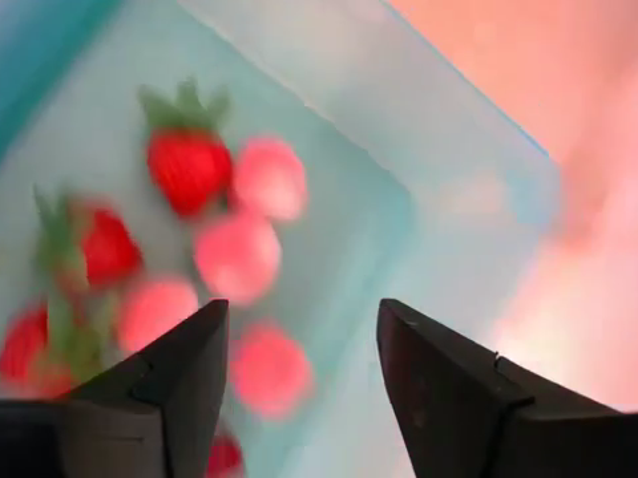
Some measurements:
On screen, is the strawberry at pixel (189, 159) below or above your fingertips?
above
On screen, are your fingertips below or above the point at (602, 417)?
above
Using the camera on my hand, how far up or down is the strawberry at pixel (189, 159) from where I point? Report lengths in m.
0.030 m up
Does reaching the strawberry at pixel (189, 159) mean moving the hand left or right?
left
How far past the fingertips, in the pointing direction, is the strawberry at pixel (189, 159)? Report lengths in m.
about 0.061 m
